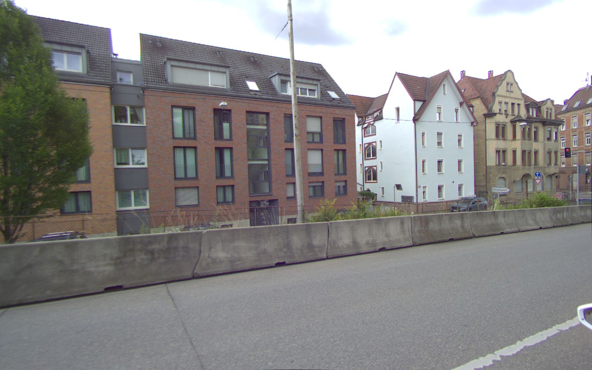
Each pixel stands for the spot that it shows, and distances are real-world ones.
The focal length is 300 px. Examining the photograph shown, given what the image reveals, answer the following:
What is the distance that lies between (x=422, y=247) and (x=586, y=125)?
71.5 metres

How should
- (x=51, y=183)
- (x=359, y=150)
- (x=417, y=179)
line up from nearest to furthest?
(x=51, y=183) < (x=417, y=179) < (x=359, y=150)

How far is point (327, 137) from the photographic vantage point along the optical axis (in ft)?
88.7

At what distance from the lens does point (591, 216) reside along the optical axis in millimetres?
15589

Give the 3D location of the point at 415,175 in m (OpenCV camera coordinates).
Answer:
(12.54, -1.17, 32.37)

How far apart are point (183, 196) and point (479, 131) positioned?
3704cm

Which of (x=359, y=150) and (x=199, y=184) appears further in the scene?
(x=359, y=150)

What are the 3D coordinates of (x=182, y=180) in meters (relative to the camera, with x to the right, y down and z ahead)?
(-8.20, -0.44, 21.44)

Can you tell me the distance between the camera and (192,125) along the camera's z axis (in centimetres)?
2200

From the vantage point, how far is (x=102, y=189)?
19224mm

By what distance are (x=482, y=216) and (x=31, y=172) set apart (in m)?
13.9

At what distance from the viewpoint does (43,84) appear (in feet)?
25.4

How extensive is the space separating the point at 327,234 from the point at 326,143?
67.1ft

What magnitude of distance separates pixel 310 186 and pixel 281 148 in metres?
4.31

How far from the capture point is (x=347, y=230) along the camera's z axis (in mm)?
7607

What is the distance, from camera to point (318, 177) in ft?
87.7

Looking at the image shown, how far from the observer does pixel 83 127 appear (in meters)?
8.64

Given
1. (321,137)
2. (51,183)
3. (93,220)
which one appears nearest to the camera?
(51,183)

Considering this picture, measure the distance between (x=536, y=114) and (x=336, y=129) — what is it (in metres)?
34.8

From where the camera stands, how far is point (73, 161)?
8.69 metres

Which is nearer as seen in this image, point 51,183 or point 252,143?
point 51,183

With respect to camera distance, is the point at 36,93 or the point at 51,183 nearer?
the point at 36,93

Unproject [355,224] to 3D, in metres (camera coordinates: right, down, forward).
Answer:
(1.47, 0.92, 7.77)
